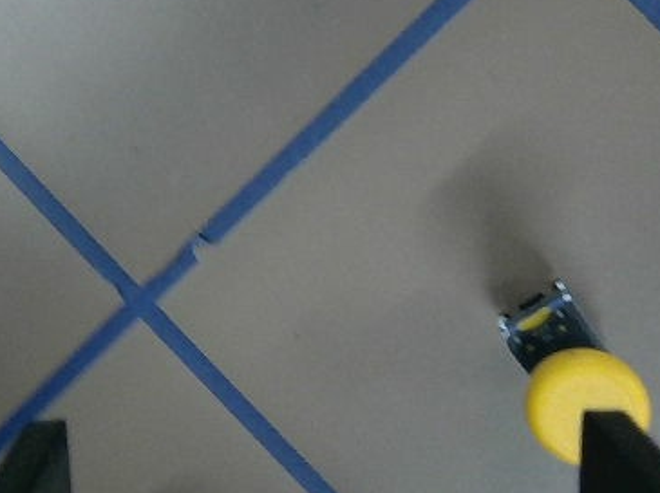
- right of the claw: the yellow button near (575, 380)?
- Yes.
- Would the gripper still be short of the yellow button near (575, 380) after advancing 70 mm in the direction it points?
- Yes.
